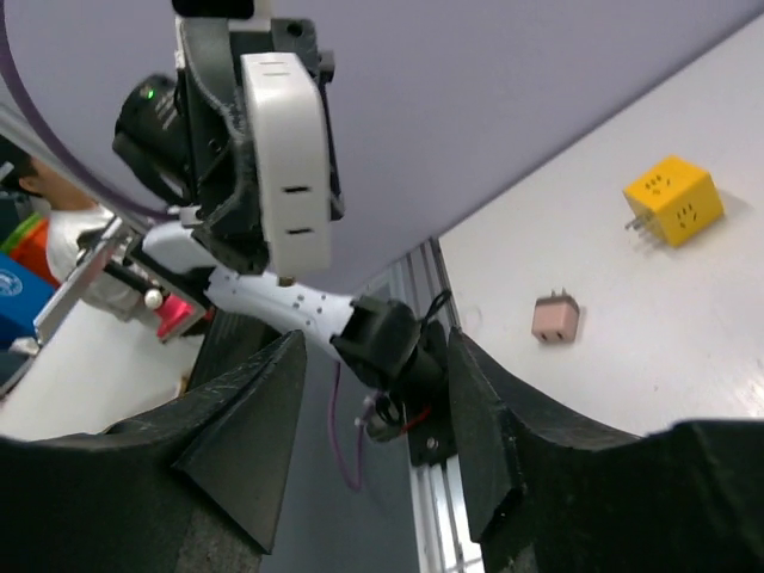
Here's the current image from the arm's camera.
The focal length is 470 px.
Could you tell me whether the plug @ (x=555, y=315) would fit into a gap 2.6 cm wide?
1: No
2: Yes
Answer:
1: No
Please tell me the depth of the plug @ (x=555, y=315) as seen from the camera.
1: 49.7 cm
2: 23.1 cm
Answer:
1: 49.7 cm
